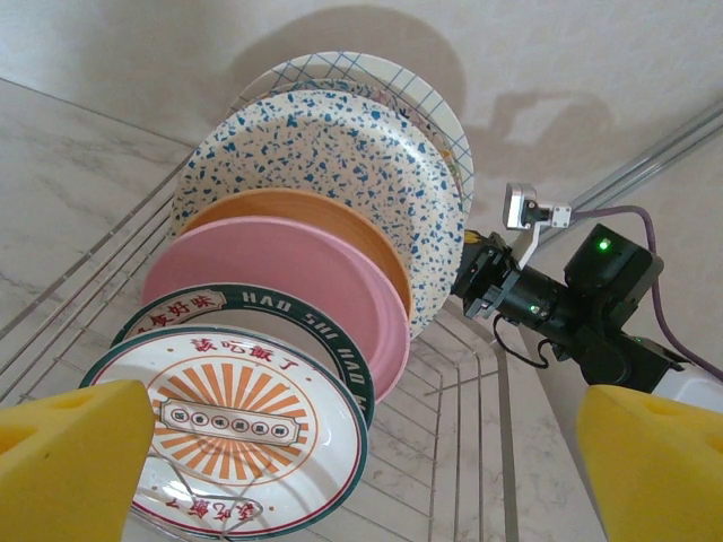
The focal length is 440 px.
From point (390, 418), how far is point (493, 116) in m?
0.412

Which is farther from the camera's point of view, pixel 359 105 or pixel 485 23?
pixel 485 23

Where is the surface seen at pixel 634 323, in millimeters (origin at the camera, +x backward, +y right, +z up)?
(-715, 448, -89)

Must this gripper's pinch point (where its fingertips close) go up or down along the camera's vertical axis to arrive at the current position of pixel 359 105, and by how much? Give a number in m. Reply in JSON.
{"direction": "up", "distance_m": 0.160}

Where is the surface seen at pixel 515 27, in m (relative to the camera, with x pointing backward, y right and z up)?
(-0.483, 0.172, 0.266)

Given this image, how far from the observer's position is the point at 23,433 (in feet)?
0.232

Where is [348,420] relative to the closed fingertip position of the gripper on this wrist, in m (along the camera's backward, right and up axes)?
(-0.175, -0.008, -0.063)

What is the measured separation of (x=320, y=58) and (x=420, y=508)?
448mm

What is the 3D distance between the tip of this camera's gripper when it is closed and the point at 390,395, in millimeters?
443

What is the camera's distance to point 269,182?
0.369 meters

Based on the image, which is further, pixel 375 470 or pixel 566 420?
pixel 566 420

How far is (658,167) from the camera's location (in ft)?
2.349

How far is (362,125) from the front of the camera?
0.361 meters

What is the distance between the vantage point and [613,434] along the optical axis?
0.269ft

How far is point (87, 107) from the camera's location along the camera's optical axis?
470 millimetres

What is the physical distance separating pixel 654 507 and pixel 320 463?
0.248 m

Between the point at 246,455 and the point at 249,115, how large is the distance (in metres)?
0.250

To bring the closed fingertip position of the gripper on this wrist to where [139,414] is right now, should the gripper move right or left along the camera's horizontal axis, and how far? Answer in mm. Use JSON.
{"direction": "left", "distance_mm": 47}

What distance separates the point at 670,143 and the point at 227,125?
0.703 meters

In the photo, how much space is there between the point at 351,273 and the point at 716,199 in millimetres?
654

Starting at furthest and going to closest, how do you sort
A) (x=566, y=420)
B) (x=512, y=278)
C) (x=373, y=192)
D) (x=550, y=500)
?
(x=566, y=420)
(x=550, y=500)
(x=512, y=278)
(x=373, y=192)

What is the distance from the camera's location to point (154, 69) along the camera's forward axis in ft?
1.473

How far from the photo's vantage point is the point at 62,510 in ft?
0.227

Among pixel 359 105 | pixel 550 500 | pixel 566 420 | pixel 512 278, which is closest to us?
pixel 359 105

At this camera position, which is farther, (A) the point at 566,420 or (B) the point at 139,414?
(A) the point at 566,420

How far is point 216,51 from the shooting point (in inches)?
17.52

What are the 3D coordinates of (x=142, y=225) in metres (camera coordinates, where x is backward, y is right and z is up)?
(-0.437, -0.216, 0.043)
